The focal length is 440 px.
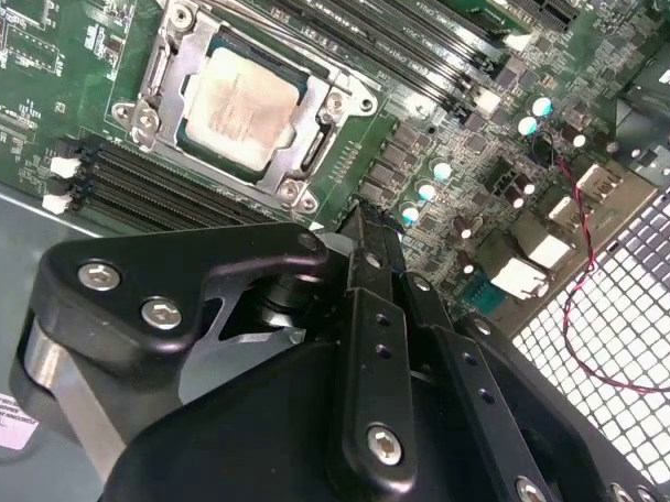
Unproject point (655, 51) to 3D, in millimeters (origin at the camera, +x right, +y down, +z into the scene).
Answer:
(134, -84, 180)

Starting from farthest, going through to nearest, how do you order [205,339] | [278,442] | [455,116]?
[455,116], [205,339], [278,442]

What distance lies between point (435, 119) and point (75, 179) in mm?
167

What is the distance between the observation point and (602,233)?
19.1cm

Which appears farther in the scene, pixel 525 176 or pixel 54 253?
pixel 525 176

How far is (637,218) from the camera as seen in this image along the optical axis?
0.590 feet

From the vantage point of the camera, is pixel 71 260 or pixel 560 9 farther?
pixel 560 9

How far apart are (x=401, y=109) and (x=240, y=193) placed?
0.283 feet

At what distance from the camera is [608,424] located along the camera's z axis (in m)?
0.153

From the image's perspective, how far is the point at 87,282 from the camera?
68 millimetres

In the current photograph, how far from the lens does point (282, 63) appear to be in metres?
0.181

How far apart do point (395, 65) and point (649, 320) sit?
0.140 metres

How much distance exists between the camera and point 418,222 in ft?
0.736

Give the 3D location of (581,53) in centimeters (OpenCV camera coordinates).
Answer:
(10.3, -8.3, 18.1)

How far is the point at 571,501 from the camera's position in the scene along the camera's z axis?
0.079 meters

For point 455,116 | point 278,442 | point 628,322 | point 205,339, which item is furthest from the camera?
point 455,116

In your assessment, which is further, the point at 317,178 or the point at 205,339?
the point at 317,178

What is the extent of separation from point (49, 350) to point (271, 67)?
0.146 meters

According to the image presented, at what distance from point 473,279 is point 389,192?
0.237 ft

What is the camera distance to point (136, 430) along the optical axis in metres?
0.062

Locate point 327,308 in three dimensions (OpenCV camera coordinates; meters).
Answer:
(-0.002, 0.015, 0.112)

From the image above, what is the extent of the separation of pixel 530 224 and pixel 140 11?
0.195 metres

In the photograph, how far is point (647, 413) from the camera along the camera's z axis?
0.143m
